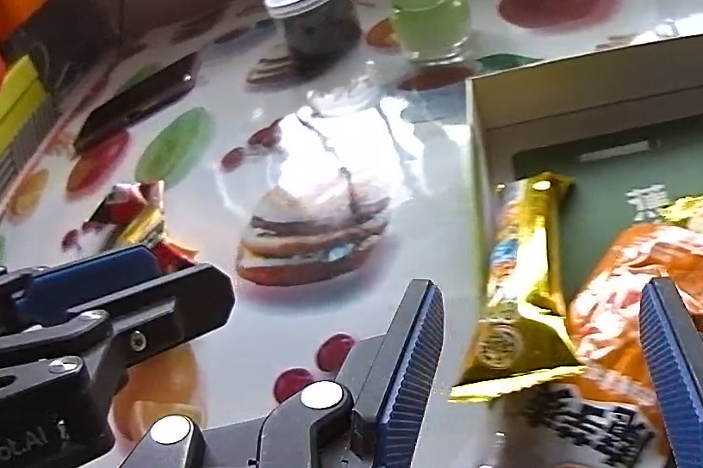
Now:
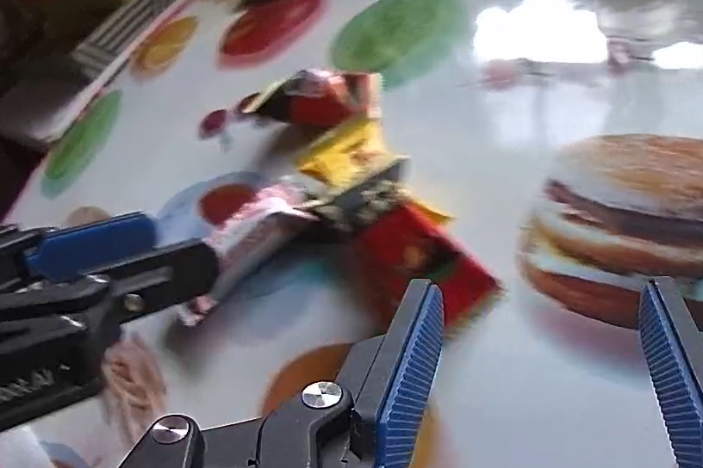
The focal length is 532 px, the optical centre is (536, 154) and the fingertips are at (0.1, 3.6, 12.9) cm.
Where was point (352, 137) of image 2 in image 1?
[146, 221]
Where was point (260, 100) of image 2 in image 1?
[92, 213]
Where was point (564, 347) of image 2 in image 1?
[259, 305]
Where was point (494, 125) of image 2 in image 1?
[227, 193]
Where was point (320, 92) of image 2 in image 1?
[126, 198]
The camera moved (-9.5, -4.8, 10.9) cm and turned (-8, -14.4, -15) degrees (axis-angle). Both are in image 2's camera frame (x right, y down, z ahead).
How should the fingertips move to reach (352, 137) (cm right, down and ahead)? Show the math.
Same point in image 1: (146, 221)
Lens distortion: too large to triangulate
Depth by eye ≈ 21.3 cm
Right of the camera ≈ -7.7 cm
Down from the camera ≈ -0.7 cm
From the fingertips = (right, down, depth) - fingertips = (-7.7, -0.7, 21.3) - (0.1, 3.6, 12.9) = (-7.8, -4.3, 8.4) cm
Would closing now pinch that exact spot? no
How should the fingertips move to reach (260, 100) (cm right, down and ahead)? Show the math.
Same point in image 1: (92, 213)
Lens distortion: too large to triangulate
Depth by eye ≈ 23.1 cm
Right of the camera ≈ -13.3 cm
Down from the camera ≈ -2.6 cm
From the fingertips = (right, down, depth) - fingertips = (-13.3, -2.6, 23.1) - (0.1, 3.6, 12.9) = (-13.4, -6.2, 10.2) cm
Would closing now pinch that exact spot? no
